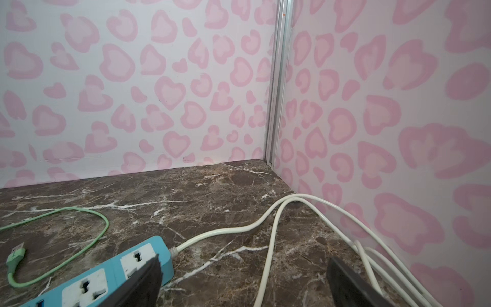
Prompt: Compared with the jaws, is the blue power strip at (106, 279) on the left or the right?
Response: Left, judging by the image.

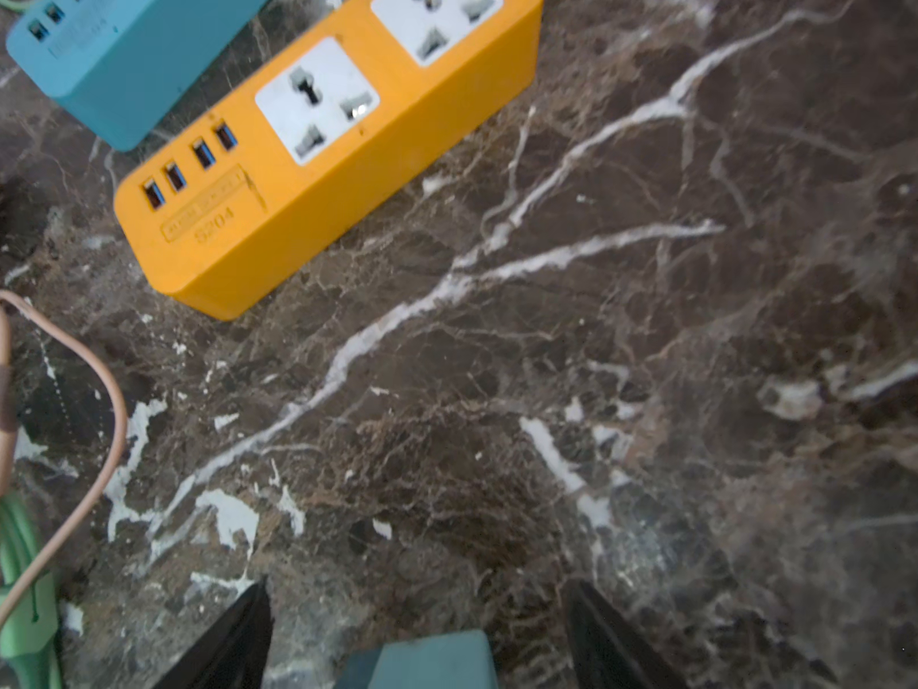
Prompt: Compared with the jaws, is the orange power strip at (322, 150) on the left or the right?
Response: Left, judging by the image.

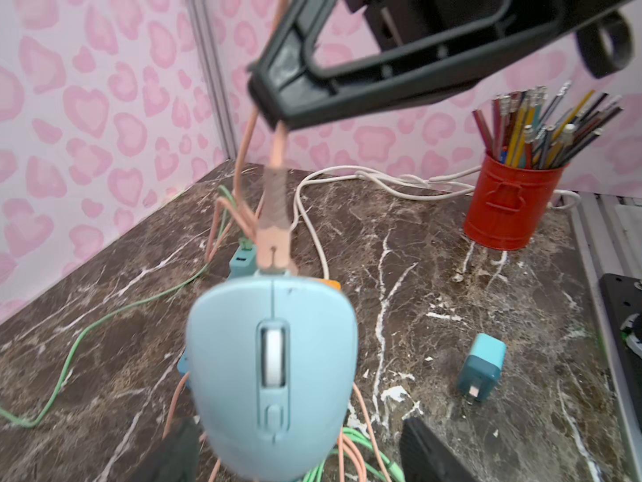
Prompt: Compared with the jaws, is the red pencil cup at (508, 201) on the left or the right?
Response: Right, judging by the image.

